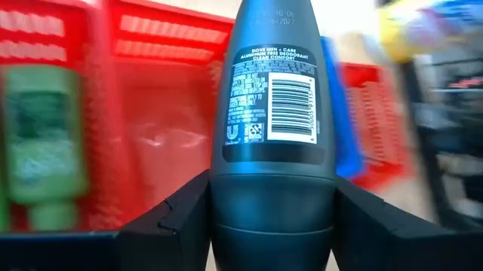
Question: Guess how far the grey deodorant bottle is from the lens. No need to be exact.
Answer: 78 mm

Question: Would lining up on the green tube mean heading right? (yes/no)
Answer: no

Question: How much approach distance remains between the fingertips and the green tube? No need to be exact.
Answer: 47 mm

